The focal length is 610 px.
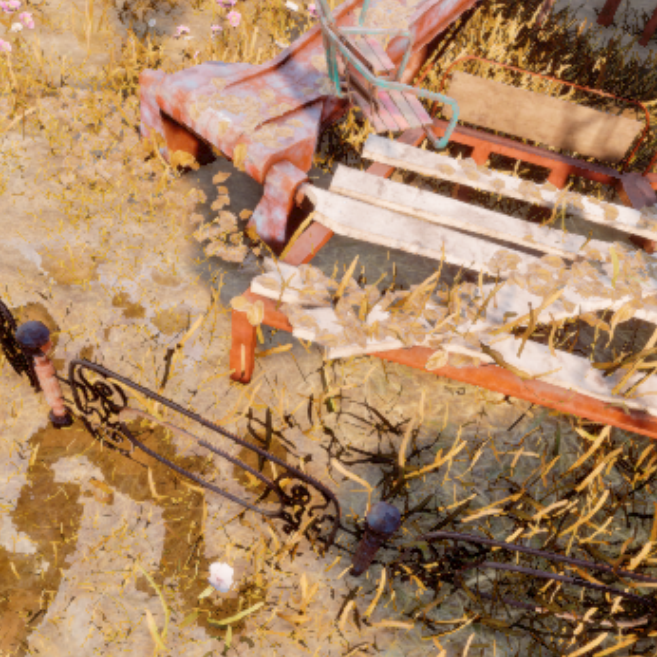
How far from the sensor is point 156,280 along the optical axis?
4609mm

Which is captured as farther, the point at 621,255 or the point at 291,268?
the point at 621,255

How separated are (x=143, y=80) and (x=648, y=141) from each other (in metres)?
5.57

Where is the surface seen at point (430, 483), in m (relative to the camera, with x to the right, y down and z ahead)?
(0.62, 0.96, 3.62)

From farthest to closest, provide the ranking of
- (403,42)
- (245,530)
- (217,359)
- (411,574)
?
(403,42) → (217,359) → (245,530) → (411,574)

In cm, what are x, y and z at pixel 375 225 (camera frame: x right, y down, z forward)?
(30, -63, 417)

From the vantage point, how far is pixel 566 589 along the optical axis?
3.27m

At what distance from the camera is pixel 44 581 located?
2.99 meters

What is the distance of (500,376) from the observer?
11.4 feet

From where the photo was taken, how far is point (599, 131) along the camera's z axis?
16.7 ft

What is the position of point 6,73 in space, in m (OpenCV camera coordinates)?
(-2.80, -2.14, 5.71)

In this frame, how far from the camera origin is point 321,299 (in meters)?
3.58

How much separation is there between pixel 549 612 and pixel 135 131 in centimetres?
518

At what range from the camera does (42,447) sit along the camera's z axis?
350cm

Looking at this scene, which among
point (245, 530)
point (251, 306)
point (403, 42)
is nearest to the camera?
point (245, 530)

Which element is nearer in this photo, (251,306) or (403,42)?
(251,306)

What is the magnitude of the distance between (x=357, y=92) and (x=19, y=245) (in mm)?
2648

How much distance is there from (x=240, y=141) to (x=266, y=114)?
0.34 m

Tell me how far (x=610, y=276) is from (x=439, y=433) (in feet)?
5.11

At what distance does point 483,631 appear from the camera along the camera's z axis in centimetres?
300

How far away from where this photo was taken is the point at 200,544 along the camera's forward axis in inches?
123

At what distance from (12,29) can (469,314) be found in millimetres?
5334

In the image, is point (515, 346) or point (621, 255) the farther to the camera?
point (621, 255)
